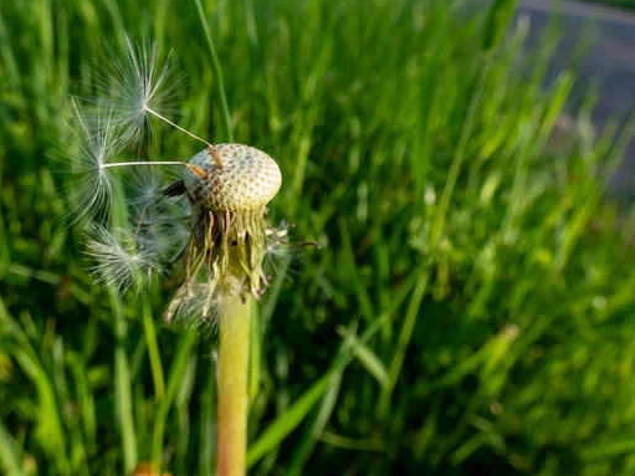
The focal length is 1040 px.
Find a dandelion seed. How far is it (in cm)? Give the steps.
Location: (143, 92)
Edge pixels: (126, 34), (219, 165)
Apparent size = sqrt((219 - 126)**2 + (165 - 34)**2) = 161 px
Actual size ~ 1.9 cm
Depth = focal length * actual size / apparent size = 1040 * 1.9 / 161 = 12.3 cm
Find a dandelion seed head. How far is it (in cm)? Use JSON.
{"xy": [234, 178], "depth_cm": 9.1}
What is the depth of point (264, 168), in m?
0.09
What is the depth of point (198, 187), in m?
0.09
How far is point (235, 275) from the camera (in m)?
0.10
